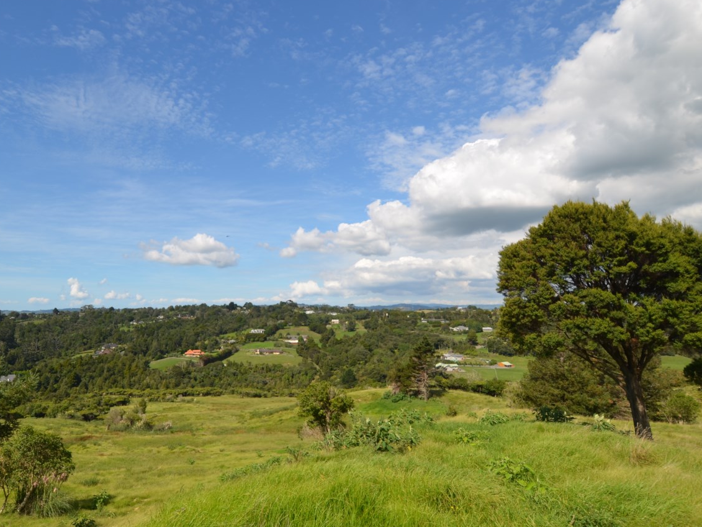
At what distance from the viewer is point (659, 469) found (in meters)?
8.28

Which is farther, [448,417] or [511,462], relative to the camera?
[448,417]

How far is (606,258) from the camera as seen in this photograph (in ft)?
54.0

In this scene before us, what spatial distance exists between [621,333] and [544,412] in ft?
16.5

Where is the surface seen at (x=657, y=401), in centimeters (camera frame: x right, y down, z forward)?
(2274, 1067, 3328)

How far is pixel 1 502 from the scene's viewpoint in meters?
18.6

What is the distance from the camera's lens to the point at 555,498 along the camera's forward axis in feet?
19.5

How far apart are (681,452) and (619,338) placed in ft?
15.3

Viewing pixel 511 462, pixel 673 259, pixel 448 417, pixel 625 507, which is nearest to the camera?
pixel 625 507

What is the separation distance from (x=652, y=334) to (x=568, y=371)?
25578 millimetres

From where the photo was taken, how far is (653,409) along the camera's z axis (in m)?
33.1

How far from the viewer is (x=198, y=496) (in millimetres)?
5019

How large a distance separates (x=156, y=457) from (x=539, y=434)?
34.7 metres

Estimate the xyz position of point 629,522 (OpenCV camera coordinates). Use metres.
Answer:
(3.34, 3.21, 5.26)

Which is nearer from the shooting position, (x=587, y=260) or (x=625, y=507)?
(x=625, y=507)

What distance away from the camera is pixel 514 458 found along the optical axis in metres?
9.25

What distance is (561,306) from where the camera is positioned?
16269mm

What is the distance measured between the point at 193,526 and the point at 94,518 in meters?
17.3

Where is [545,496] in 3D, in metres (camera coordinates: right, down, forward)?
(2.72, 3.37, 6.01)

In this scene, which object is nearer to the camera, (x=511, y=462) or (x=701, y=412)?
(x=511, y=462)

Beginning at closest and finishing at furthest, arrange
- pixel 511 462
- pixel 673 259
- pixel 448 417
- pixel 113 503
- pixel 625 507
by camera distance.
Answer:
pixel 625 507 → pixel 511 462 → pixel 673 259 → pixel 113 503 → pixel 448 417

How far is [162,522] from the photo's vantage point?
3879mm

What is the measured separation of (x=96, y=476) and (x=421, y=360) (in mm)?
40662
